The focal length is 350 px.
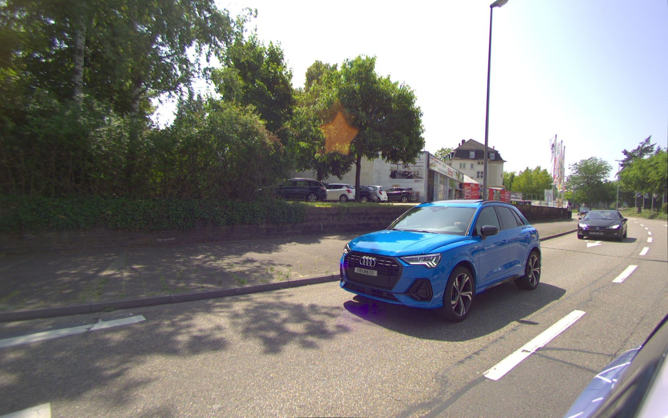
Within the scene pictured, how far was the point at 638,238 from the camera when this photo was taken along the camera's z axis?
53.1 ft

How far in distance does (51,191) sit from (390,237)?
8946mm

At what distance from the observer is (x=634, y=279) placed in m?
7.10

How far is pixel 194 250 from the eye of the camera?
30.8ft

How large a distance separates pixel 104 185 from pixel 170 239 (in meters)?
2.26

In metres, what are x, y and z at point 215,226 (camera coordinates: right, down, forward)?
(-3.73, 0.69, 11.35)

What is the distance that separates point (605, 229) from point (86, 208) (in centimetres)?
1994

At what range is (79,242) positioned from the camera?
357 inches

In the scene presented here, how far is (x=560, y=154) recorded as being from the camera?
3673cm

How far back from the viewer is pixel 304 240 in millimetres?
12127

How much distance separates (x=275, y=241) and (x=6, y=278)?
6806 millimetres

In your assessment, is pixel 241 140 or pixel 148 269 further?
pixel 241 140

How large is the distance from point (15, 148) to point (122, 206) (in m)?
2.61

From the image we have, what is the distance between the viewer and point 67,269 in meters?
6.92

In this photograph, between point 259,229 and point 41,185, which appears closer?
point 41,185

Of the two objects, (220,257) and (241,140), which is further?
(241,140)

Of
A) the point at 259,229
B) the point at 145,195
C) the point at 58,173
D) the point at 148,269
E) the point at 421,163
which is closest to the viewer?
the point at 148,269

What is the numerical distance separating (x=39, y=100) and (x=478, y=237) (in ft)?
36.9

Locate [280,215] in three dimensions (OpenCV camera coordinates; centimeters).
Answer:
(-182, 35, 1278)

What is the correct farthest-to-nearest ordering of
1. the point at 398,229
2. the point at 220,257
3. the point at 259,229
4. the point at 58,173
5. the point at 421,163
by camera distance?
the point at 421,163 > the point at 259,229 > the point at 58,173 > the point at 220,257 > the point at 398,229

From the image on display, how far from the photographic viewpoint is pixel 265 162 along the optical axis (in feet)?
43.0

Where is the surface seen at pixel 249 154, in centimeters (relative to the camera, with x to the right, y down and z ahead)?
(-274, -167, 1186)

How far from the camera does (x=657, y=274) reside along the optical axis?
7610mm
